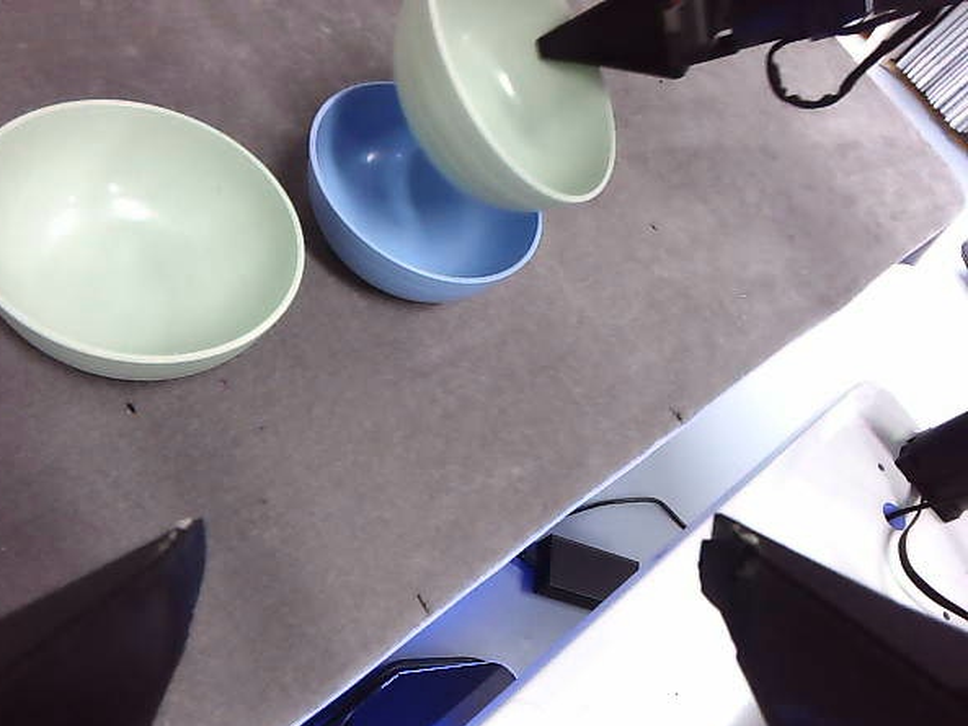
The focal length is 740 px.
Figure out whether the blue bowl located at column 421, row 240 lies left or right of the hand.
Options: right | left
left
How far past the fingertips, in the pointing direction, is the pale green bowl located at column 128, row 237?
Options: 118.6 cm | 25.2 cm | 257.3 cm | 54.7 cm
25.2 cm
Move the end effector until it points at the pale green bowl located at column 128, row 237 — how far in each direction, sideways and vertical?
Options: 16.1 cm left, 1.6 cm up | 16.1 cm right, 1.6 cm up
16.1 cm left, 1.6 cm up
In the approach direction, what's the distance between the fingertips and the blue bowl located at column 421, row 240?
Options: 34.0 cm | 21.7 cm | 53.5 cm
34.0 cm
